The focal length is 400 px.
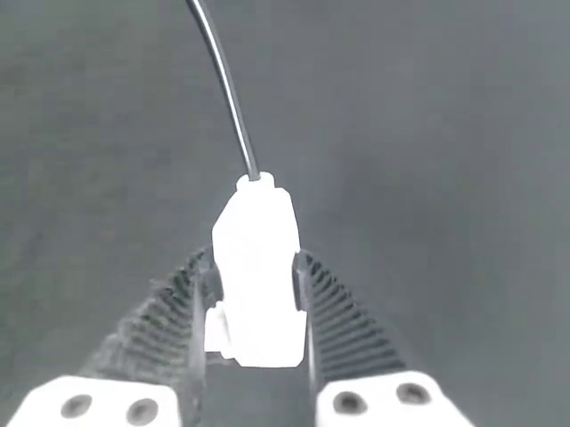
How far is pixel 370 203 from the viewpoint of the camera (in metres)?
0.239

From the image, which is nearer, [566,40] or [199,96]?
[199,96]

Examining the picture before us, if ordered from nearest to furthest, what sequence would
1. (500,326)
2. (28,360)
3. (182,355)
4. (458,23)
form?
(182,355), (28,360), (458,23), (500,326)

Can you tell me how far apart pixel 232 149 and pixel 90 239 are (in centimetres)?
8.6

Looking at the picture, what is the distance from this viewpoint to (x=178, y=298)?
0.103 metres

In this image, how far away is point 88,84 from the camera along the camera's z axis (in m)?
0.202

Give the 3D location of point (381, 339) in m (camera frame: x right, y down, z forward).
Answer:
(0.022, 0.029, 0.090)

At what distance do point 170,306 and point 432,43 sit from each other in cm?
21.9

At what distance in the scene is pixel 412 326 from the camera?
0.251 m

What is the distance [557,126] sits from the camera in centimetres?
26.1

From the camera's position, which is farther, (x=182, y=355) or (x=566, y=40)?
(x=566, y=40)

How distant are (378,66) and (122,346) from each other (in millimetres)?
205

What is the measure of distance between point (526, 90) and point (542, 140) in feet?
0.111

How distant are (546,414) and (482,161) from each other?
0.606ft

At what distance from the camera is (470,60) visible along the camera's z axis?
0.245m

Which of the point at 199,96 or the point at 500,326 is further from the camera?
the point at 500,326

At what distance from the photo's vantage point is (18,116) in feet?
0.642

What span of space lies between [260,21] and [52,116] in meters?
0.117

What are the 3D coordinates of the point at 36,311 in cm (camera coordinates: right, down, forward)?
(-12.2, 5.2, 20.4)

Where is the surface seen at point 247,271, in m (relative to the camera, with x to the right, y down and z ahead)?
(-0.010, 0.019, 0.123)

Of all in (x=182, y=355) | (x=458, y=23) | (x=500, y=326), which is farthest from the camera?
(x=500, y=326)

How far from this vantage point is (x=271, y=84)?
22.1cm

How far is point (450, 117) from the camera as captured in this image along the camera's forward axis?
9.67 inches
